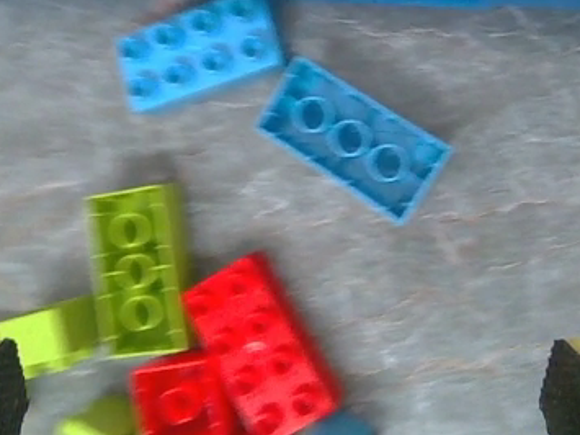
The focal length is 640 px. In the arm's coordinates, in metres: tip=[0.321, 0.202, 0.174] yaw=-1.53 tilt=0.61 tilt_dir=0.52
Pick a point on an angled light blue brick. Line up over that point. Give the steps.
Angled light blue brick: at (353, 139)
Spot straight below the gripper: (407, 253)
Offset right in the picture ≈ -0.016 m
Offset up in the picture ≈ 0.043 m
Picture right, in the arm's axes = (cos(yaw), sin(yaw)) = (cos(-1.53), sin(-1.53)) = (0.041, -0.999)
Picture up, in the arm's axes = (-sin(yaw), cos(yaw)) = (0.999, 0.041)
Move = offset right × picture right + offset up × picture up = -0.016 × (0.041, -0.999) + 0.043 × (0.999, 0.041) = (0.042, 0.018) m
Goal = tip + move = (0.321, 0.202) + (0.042, 0.018) = (0.363, 0.220) m
Distance to move = √(0.042² + 0.018²) = 0.046 m
Lined up to begin with (within 0.02 m)? 0.046 ≥ 0.02, so no
